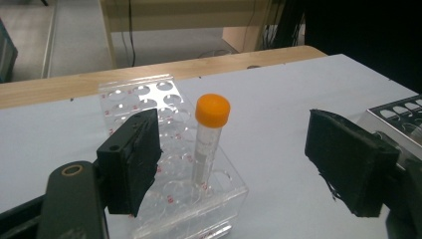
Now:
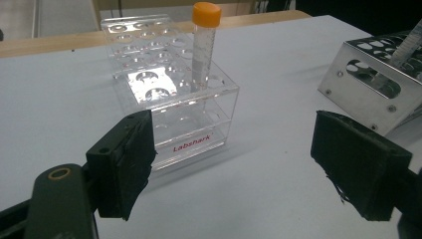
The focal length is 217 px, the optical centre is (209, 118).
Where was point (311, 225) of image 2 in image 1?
out of view
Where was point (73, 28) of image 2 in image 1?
[85, 46]
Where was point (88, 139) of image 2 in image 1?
hidden
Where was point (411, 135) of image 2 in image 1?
out of view
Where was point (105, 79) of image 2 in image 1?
[102, 138]
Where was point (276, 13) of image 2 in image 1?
[286, 49]
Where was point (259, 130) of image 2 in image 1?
[269, 213]
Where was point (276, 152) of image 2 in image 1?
out of view
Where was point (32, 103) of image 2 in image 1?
[17, 171]
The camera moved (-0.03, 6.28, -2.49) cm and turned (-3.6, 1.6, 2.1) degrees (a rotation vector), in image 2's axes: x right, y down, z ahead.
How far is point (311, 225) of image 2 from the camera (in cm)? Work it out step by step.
Match in image 1: out of view, so can't triangulate
Depth by eye ~ 17.1 cm
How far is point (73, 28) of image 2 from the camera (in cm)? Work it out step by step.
Match in image 1: (85, 46)
Lens distortion: small
Without the rotation = (85, 46) rotated by (3.6, -1.6, -2.1) degrees = (71, 34)
Disparity in y = 34 - 28 = 6 px, too small to triangulate
Depth by eye ~ 182.1 cm
